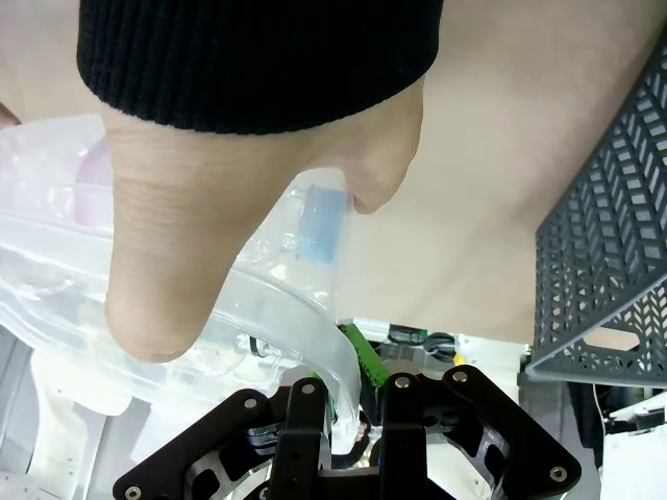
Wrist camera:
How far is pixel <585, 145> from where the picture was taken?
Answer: About 21.7 cm.
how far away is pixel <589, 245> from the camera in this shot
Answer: About 21.1 cm.
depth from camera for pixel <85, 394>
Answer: About 63.3 cm.
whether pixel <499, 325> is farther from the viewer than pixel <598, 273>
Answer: Yep.
